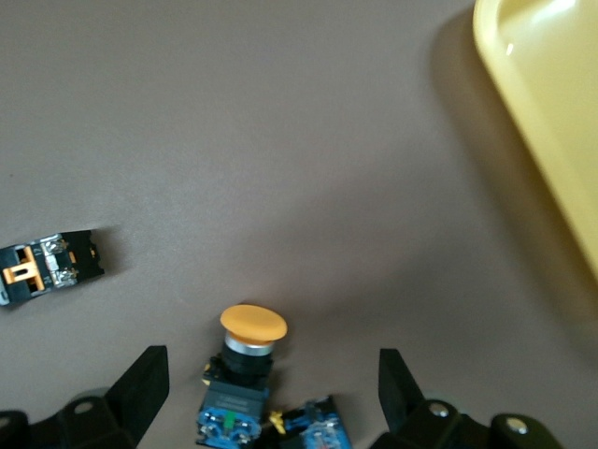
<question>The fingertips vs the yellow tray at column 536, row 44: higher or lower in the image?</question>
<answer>lower</answer>
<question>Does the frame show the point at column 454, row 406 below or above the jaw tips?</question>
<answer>below</answer>
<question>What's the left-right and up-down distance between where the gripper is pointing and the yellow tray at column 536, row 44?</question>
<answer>16.2 cm to the right and 16.7 cm up</answer>
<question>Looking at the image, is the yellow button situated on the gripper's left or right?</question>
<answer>left</answer>
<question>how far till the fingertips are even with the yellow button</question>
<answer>4.1 cm</answer>
